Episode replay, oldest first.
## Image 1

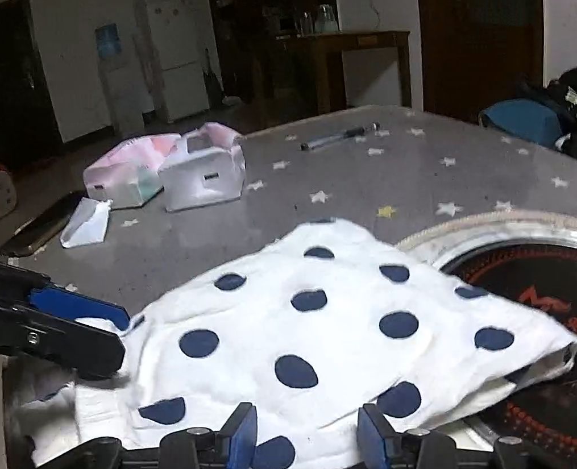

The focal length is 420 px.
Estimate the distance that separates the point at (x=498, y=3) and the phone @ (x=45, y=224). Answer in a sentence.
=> Going straight from the point at (x=498, y=3) to the phone @ (x=45, y=224) covers 256.1 cm.
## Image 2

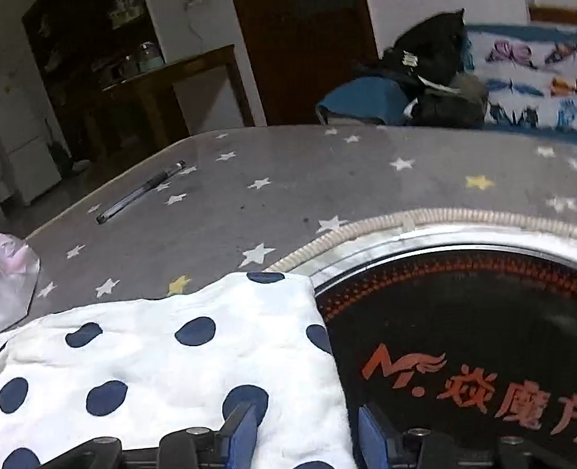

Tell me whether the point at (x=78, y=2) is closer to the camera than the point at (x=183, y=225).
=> No
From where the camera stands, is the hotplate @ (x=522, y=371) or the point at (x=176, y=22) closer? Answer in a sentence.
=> Looking at the hotplate @ (x=522, y=371) and the point at (x=176, y=22), what sits nearer the lens is the hotplate @ (x=522, y=371).
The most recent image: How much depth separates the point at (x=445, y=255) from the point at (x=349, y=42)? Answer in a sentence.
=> Relative to the point at (x=445, y=255), the point at (x=349, y=42) is further back by 196.8 cm.
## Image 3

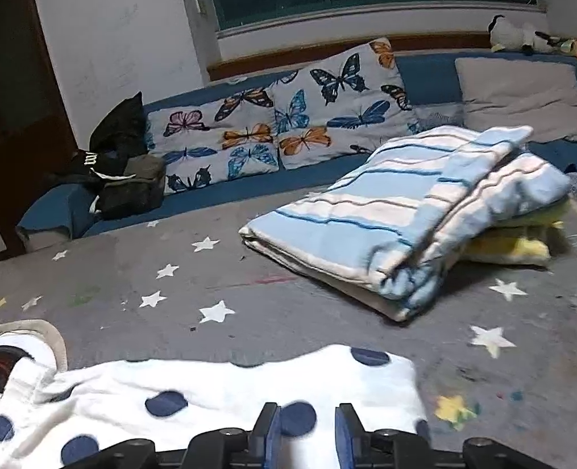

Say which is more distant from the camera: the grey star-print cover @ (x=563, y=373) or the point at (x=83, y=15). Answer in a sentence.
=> Seen from the camera, of the grey star-print cover @ (x=563, y=373) and the point at (x=83, y=15) the further one is the point at (x=83, y=15).
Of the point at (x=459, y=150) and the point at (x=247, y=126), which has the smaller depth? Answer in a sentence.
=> Checking the point at (x=459, y=150) against the point at (x=247, y=126), the one with less depth is the point at (x=459, y=150).
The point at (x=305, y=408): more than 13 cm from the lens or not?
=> Yes
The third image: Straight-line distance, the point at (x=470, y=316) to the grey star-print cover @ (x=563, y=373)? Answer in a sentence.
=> The vector from the point at (x=470, y=316) to the grey star-print cover @ (x=563, y=373) has a length of 7.2 cm.
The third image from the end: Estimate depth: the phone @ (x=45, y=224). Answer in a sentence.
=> The estimated depth of the phone @ (x=45, y=224) from the camera is 48.5 cm.
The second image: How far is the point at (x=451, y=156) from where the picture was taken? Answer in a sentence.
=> The distance between the lens and the point at (x=451, y=156) is 37.9 cm.
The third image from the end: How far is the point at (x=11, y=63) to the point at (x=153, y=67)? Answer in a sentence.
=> The point at (x=153, y=67) lies at a distance from the point at (x=11, y=63) of about 161.2 cm.
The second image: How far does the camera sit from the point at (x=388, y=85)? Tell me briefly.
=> The point at (x=388, y=85) sits 135.2 cm from the camera.
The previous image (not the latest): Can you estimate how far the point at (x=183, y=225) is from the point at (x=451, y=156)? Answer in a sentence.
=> The distance of the point at (x=451, y=156) from the point at (x=183, y=225) is about 26.0 cm.
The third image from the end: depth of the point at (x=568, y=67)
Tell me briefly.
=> The depth of the point at (x=568, y=67) is 167.0 cm.
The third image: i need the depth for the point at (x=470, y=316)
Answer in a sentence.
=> The distance from the camera to the point at (x=470, y=316) is 24.6 cm.
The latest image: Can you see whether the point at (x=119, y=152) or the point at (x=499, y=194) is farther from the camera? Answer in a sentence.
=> Given the point at (x=119, y=152) and the point at (x=499, y=194), the farther one from the lens is the point at (x=119, y=152).
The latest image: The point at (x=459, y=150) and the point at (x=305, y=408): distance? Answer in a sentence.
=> Between the point at (x=459, y=150) and the point at (x=305, y=408), the distance is 23.1 cm.
